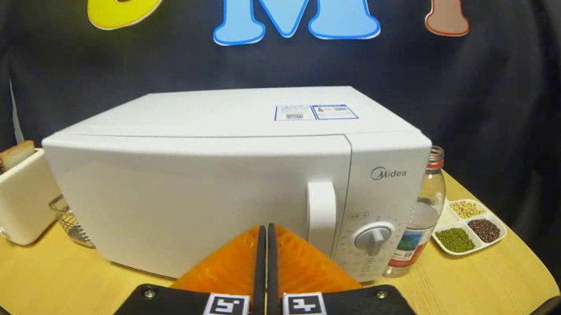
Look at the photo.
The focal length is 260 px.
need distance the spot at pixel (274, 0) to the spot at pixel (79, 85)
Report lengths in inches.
~22.8 in
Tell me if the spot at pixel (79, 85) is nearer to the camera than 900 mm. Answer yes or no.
Yes.
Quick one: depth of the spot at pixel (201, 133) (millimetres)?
It's about 212 mm away.
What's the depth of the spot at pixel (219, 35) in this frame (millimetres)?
Roughly 481 mm.
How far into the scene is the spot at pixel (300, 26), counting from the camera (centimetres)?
It's about 45.5 cm away.
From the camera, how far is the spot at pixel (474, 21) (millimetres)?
391 mm.
